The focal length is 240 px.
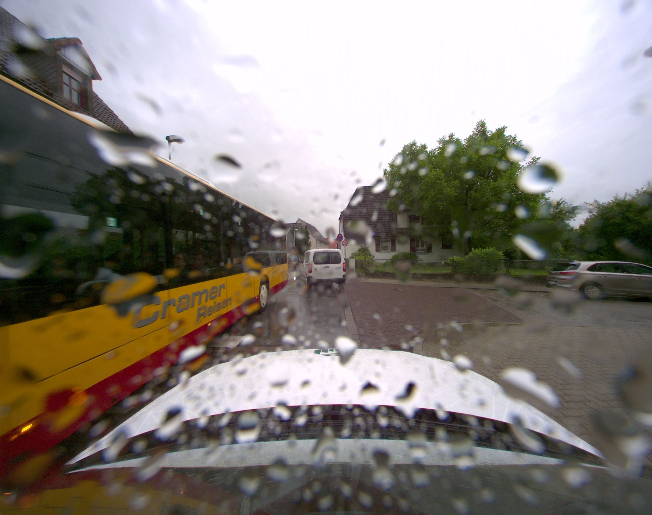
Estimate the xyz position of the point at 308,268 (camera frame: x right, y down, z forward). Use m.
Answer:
(-1.00, 0.55, 10.88)

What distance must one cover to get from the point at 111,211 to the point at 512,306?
10.6m

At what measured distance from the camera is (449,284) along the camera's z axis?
1293cm

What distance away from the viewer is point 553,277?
402 inches

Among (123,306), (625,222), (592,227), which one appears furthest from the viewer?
(592,227)

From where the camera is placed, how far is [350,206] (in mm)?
27362

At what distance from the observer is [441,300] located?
830 centimetres

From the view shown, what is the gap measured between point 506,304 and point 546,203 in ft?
62.4

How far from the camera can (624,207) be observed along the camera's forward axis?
551 inches

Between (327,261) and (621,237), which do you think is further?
(621,237)

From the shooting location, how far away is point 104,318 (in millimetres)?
2047

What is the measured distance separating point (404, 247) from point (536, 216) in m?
10.4

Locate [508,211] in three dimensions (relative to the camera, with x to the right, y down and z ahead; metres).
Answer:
(13.29, -3.31, 18.16)

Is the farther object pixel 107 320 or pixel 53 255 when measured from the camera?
pixel 107 320

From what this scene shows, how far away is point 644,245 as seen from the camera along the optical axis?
45.4 ft

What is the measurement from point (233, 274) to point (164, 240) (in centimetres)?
124

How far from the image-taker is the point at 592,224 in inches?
610

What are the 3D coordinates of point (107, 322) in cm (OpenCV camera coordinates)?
(-192, 56, 210)

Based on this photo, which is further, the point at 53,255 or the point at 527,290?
the point at 527,290

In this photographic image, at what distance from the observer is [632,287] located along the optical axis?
28.6 feet

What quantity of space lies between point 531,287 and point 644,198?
28.0 ft

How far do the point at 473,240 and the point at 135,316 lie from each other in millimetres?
24235

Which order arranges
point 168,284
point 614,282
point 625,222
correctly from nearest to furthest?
point 168,284 → point 614,282 → point 625,222
